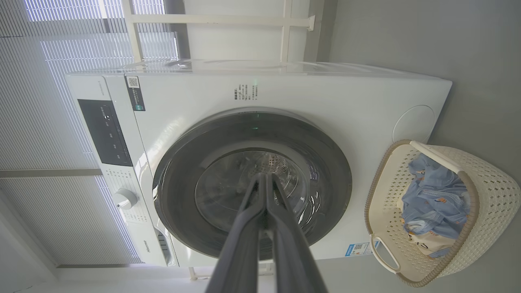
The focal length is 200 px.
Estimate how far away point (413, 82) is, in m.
0.423
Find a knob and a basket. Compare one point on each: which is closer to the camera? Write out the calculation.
Knob: pixel (123, 197), depth ≈ 49.4 cm
Basket: pixel (473, 167), depth ≈ 33.2 cm
Compare the depths: 33.2 < 49.4
Closer to the camera: basket
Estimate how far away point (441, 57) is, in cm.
47.2
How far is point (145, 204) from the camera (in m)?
0.524
